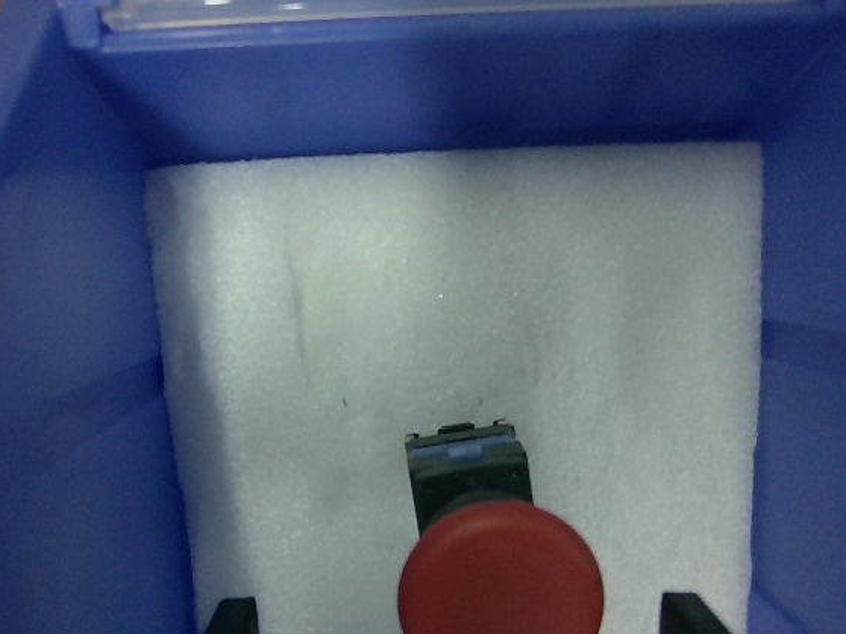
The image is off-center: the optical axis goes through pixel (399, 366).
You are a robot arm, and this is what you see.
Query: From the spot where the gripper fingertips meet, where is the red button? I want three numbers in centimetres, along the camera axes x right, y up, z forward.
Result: (0.6, 1.6, -3.4)
